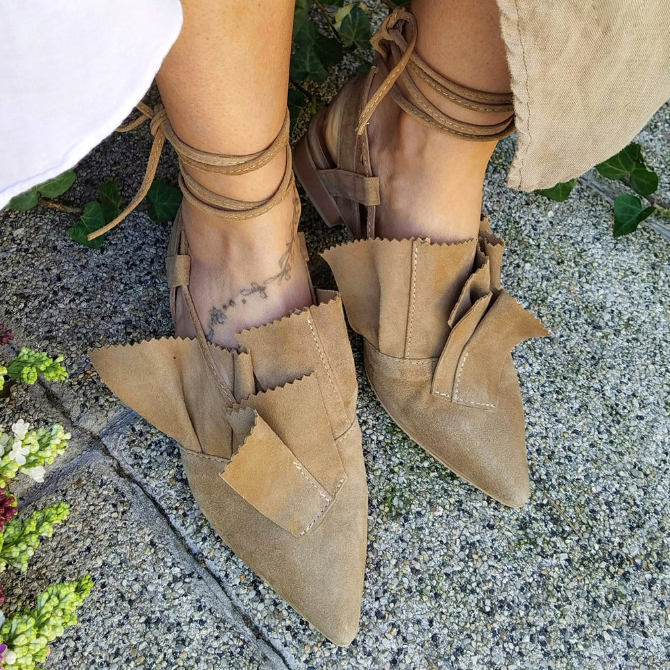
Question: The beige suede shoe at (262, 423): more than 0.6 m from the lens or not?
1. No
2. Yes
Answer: 1. No

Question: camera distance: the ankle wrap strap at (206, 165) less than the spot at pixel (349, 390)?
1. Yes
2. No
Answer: 1. Yes

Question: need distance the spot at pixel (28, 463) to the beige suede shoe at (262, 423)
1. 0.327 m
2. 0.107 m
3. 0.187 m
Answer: 2. 0.107 m

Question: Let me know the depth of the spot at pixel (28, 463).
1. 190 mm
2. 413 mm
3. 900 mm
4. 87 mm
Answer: 2. 413 mm

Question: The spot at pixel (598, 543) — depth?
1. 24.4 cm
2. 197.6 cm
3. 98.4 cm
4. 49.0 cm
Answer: 4. 49.0 cm

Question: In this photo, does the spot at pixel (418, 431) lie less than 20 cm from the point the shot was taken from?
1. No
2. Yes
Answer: 1. No

